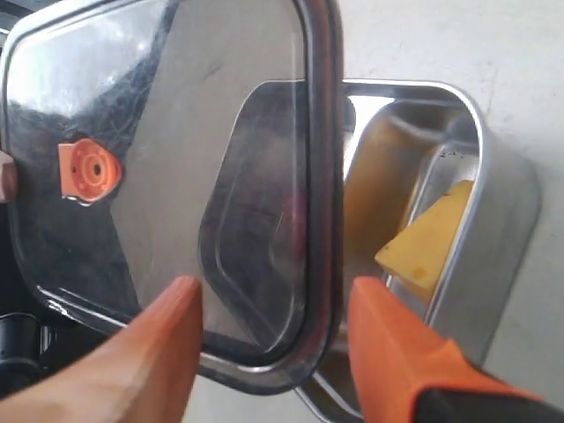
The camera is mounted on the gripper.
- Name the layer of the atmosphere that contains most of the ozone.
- the stratosphere
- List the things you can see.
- clear lid, metal container, yellow wedge, orange gripper fingers, pale surface
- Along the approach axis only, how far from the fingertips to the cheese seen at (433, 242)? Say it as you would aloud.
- Eight centimetres.
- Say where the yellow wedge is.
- in the metal container
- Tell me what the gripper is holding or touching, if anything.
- The gripper has the edge of a clear, dark-rimmed lid between its orange fingers.
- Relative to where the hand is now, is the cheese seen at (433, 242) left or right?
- Right.
